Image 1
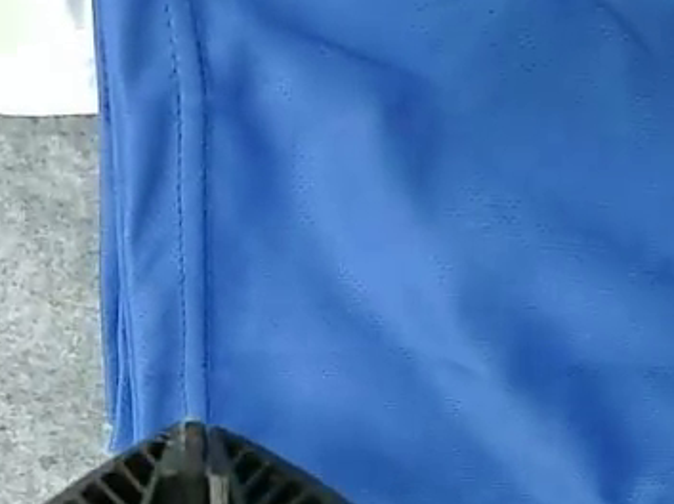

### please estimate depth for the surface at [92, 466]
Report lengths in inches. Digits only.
8.9

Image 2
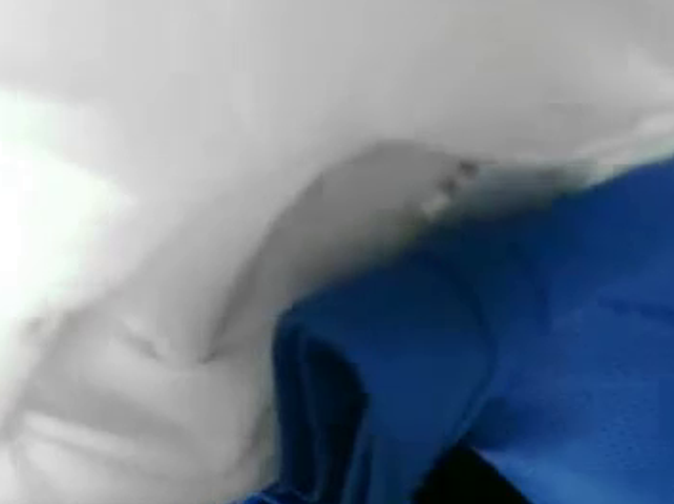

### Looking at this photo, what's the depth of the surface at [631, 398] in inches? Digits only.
4.5

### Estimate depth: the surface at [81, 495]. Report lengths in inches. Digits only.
3.9

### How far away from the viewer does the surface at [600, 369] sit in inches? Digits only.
4.5

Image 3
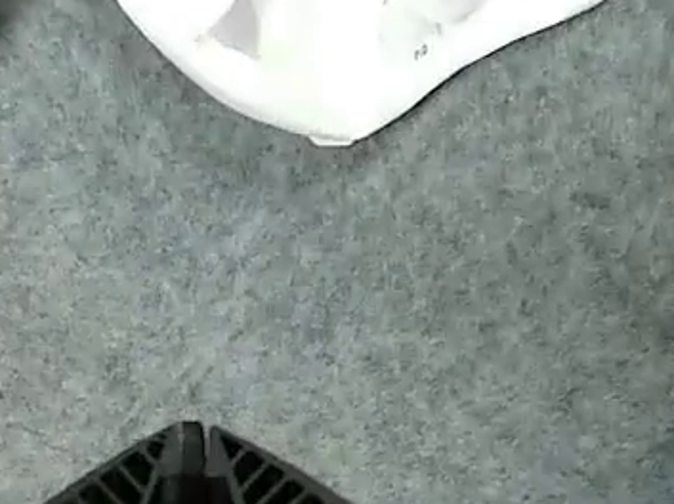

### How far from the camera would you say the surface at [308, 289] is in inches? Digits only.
9.3

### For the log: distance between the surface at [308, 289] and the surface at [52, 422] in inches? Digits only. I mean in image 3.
3.2

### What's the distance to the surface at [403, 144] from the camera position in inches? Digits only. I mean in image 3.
9.1

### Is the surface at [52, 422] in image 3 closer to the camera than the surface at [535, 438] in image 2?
no

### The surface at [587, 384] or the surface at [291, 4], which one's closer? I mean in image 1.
surface at [291, 4]

